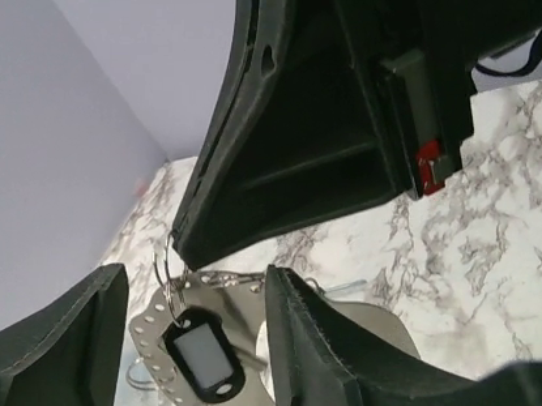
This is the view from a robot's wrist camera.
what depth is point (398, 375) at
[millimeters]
75mm.
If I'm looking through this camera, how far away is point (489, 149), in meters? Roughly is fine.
0.63m.
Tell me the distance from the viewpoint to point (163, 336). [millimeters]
193mm.
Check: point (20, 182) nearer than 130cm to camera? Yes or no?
Yes.
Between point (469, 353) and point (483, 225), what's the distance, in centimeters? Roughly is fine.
15cm.
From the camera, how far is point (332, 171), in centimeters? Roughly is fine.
19cm.
